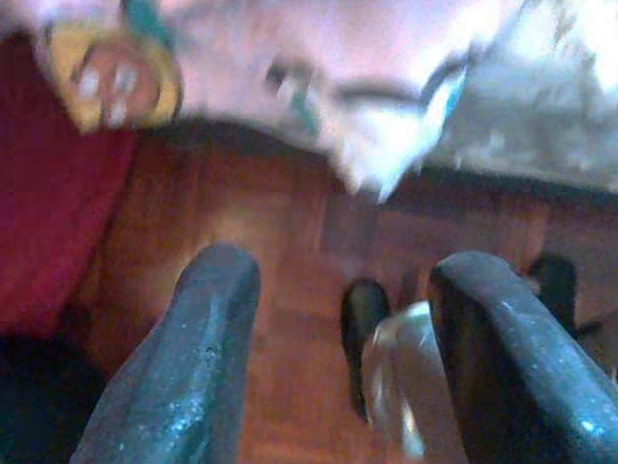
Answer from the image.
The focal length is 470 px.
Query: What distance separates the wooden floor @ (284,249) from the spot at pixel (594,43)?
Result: around 0.470 metres
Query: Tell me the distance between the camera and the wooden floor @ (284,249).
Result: around 0.671 metres
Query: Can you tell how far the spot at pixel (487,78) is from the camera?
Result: around 0.287 metres
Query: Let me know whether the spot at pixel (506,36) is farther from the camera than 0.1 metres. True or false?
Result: true
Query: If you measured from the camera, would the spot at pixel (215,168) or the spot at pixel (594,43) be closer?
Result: the spot at pixel (594,43)
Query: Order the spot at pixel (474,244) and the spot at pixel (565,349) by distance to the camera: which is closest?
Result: the spot at pixel (565,349)
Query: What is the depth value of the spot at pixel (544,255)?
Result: around 0.664 metres
